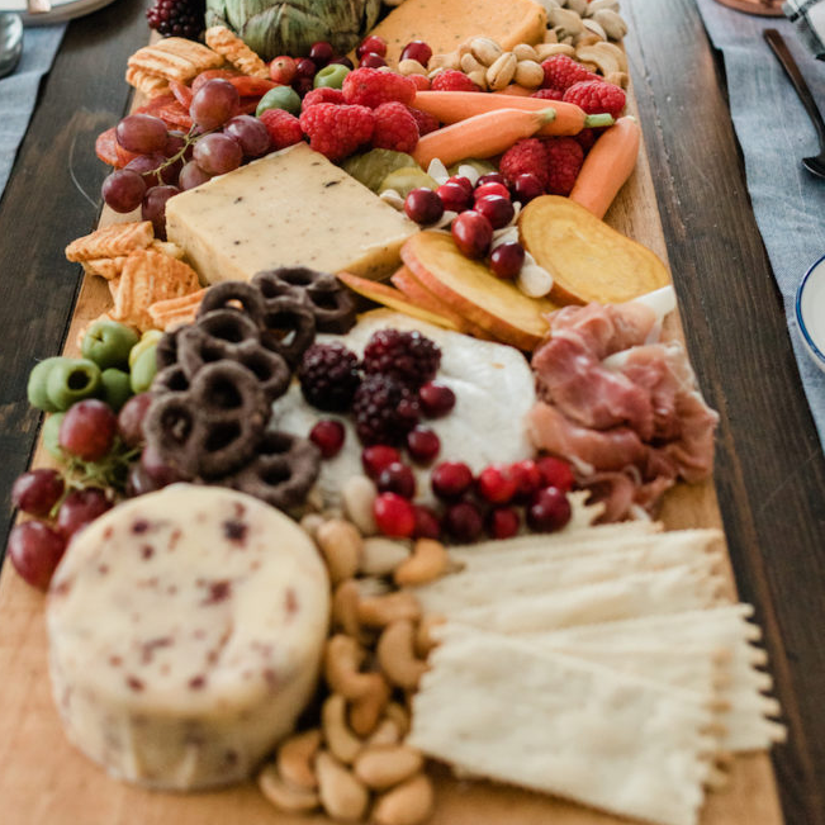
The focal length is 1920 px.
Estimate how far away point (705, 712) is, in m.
0.760
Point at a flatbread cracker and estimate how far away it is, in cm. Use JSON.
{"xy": [564, 726], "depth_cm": 75.6}
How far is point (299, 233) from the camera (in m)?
0.963
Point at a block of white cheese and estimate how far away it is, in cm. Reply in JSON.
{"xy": [186, 636], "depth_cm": 75.2}
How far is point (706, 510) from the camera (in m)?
0.858
